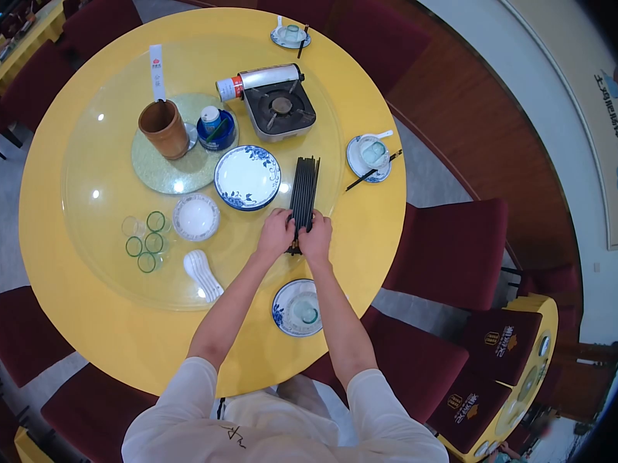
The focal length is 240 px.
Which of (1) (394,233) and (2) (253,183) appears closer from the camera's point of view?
(2) (253,183)

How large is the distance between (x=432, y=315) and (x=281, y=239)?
5.352 feet

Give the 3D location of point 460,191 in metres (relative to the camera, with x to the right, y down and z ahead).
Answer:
(1.346, -0.345, 1.781)

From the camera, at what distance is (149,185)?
553 millimetres

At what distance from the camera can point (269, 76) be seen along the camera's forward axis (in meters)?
0.560

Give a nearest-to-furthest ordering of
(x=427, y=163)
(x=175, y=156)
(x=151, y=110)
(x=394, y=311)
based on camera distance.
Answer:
1. (x=151, y=110)
2. (x=175, y=156)
3. (x=394, y=311)
4. (x=427, y=163)

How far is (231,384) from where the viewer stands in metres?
0.573

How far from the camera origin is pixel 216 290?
1.809 feet

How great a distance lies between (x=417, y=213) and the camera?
1.049 meters

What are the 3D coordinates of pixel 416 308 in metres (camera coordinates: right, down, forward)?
(0.816, 0.573, 1.603)

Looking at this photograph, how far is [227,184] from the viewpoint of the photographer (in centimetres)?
54.3

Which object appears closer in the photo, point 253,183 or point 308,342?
point 253,183

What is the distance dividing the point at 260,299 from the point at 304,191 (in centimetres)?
31.4

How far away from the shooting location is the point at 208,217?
1.676ft

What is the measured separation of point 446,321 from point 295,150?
1.775 metres

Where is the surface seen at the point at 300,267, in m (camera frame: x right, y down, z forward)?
(-0.024, 0.098, 0.655)

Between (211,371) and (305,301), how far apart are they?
333 millimetres

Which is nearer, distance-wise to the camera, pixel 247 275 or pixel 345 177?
pixel 247 275

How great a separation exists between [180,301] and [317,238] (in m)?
0.401

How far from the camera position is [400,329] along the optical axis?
85.0 centimetres

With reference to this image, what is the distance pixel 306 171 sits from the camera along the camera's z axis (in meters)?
0.646

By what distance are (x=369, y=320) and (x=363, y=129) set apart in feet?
2.644

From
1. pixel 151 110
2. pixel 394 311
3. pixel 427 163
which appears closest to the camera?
pixel 151 110
